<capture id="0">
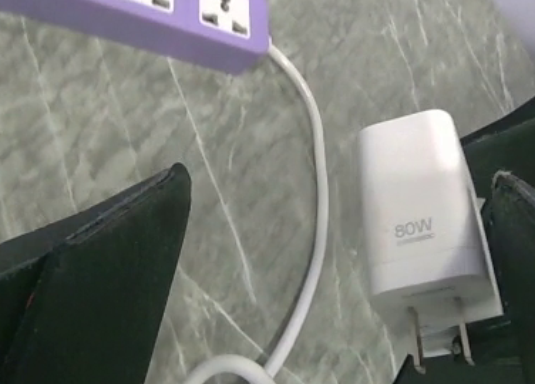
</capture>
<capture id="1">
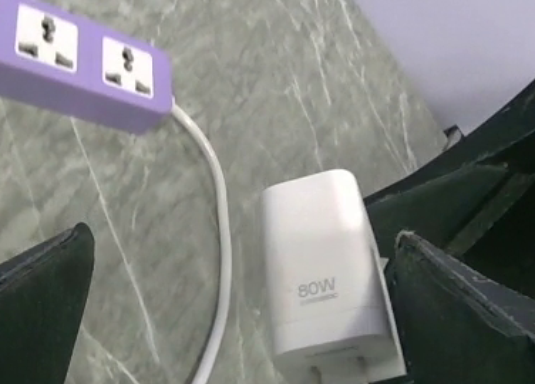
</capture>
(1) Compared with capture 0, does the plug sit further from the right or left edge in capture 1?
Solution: right
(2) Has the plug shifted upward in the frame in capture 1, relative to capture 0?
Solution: no
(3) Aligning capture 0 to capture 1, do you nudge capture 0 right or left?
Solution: left
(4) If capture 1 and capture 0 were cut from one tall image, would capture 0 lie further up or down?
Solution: down
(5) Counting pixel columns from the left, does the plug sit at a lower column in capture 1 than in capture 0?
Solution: yes
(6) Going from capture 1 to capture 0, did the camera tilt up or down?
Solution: down
